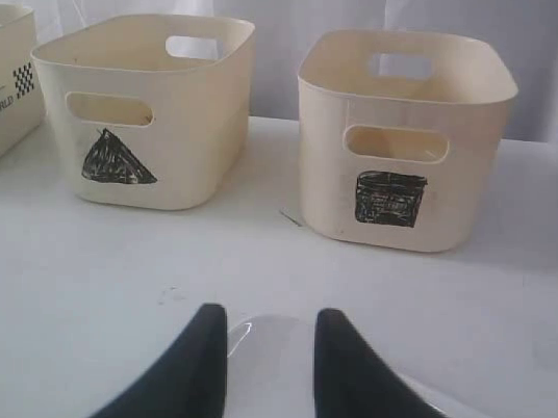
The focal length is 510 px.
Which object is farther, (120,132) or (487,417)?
(120,132)

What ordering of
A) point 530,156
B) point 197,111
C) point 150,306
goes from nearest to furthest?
point 150,306 → point 197,111 → point 530,156

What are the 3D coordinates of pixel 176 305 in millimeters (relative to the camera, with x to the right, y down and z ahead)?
(-80, 76, 403)

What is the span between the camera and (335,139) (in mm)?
414

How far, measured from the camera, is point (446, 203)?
1.402ft

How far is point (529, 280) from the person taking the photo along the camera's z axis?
0.44 meters

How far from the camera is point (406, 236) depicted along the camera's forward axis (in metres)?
0.45

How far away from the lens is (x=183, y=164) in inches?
19.26

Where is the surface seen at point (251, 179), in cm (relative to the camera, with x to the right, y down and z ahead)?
(-3.2, -3.4, 59.0)

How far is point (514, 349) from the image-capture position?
1.212 feet

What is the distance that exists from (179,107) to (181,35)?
10.86 inches

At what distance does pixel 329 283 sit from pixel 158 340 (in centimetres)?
14.5

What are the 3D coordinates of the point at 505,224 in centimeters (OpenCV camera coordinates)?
(22.4, 1.5, 51.4)

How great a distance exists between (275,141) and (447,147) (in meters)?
0.32

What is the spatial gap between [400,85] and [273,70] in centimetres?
23.9

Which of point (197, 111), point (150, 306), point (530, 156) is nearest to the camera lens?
point (150, 306)

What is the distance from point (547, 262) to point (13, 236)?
19.13 inches

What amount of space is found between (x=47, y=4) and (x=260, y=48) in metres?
0.37

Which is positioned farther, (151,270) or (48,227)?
(48,227)

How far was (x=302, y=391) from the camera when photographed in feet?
1.09

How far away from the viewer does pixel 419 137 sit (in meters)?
0.47

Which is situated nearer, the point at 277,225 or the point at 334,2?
the point at 277,225

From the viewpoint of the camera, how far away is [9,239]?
47.9 cm
